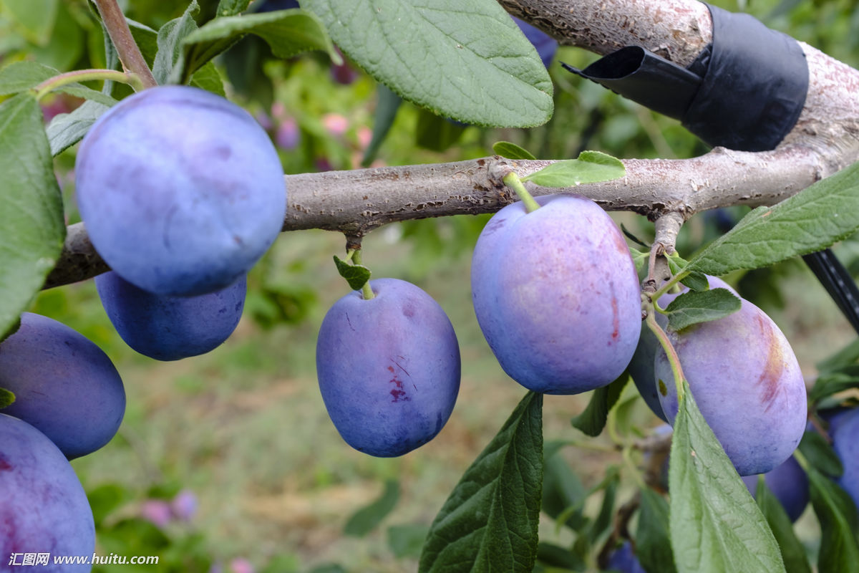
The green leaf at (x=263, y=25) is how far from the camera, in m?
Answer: 0.183 m.
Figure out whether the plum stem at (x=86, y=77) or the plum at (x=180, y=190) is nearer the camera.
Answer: The plum.
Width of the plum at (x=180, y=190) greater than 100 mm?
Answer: No.
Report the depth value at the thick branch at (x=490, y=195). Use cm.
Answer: 23.4 cm.
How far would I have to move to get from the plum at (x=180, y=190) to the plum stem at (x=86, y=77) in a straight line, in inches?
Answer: 2.1 in.
